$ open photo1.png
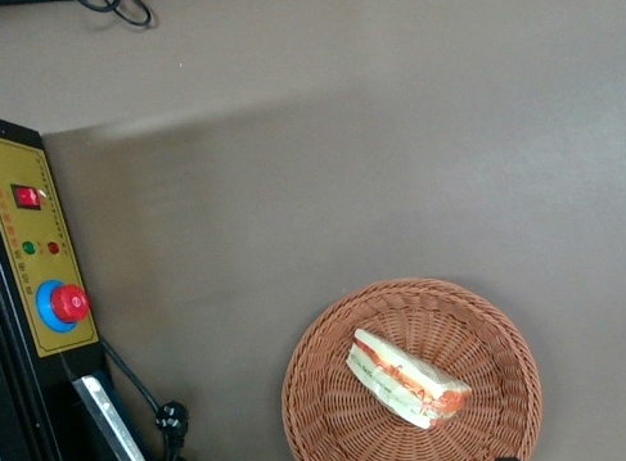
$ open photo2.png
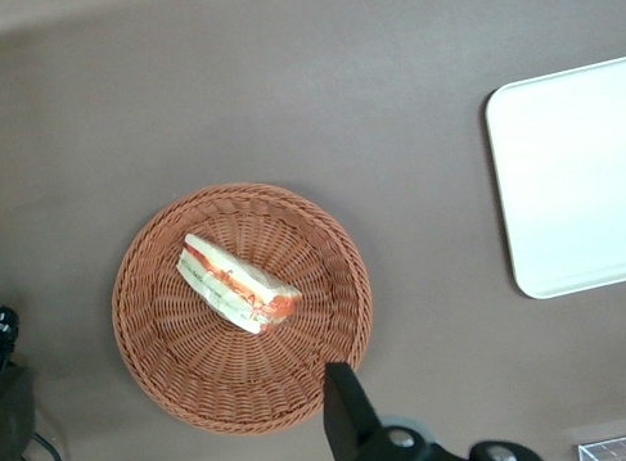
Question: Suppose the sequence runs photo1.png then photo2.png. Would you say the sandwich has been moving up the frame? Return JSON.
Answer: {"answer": "yes"}

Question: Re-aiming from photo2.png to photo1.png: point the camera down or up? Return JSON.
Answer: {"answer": "up"}

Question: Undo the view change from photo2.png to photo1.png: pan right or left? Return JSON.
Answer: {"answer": "right"}

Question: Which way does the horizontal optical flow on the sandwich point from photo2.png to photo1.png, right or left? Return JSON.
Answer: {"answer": "right"}

